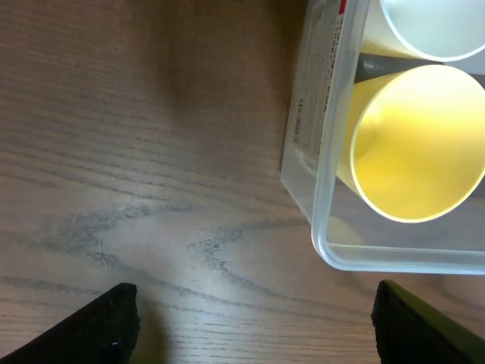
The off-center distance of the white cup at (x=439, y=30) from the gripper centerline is 9cm right.
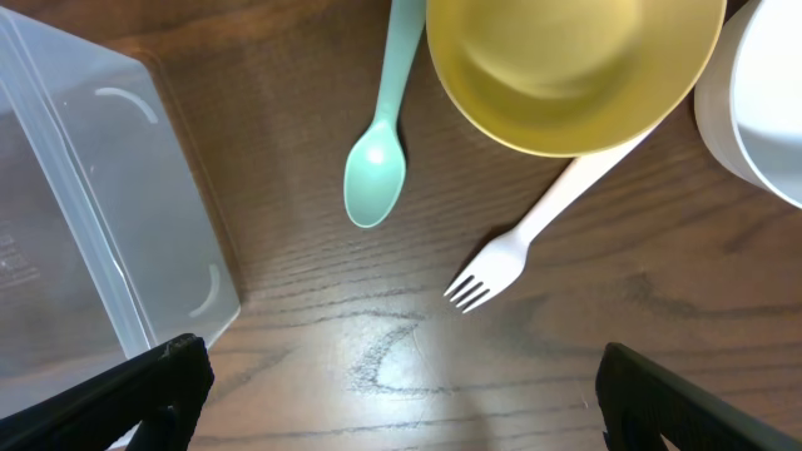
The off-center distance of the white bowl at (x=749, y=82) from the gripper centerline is 18cm right.
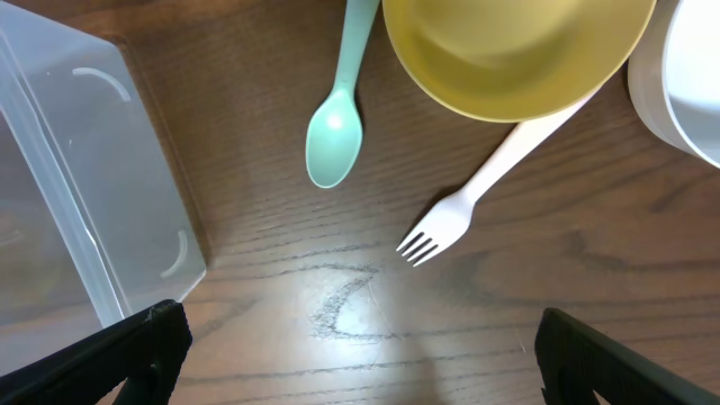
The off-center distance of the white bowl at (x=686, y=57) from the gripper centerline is 18cm right.
